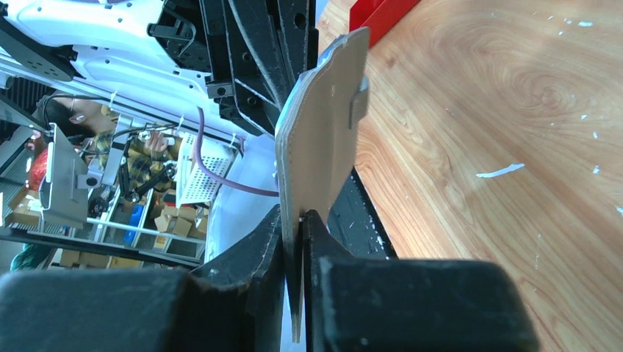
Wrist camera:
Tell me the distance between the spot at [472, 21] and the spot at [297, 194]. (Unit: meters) 0.270 meters
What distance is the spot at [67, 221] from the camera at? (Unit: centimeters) 72.9 centimeters
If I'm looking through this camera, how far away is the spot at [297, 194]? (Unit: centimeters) 12.3 centimeters
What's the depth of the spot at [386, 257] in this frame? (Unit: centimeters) 29.5 centimeters
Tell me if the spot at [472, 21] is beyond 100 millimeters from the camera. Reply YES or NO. YES
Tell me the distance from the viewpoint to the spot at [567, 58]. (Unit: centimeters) 20.5 centimeters
